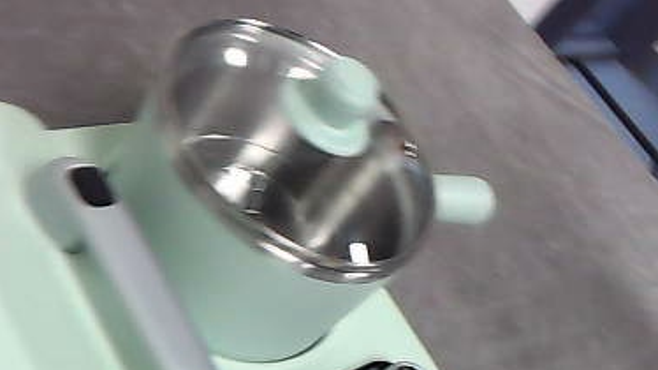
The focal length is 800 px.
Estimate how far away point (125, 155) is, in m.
0.402
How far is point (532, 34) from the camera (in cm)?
100.0
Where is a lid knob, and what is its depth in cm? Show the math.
Position in the image: (331, 104)
Endpoints: (318, 147), (341, 56)
Size in pixels = sqrt((341 - 318)**2 + (147 - 56)**2) = 94 px
Actual size ~ 4.4 cm
Depth = focal length * actual size / size in pixels = 800 * 4.4 / 94 = 37.4 cm
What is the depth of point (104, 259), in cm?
32.5
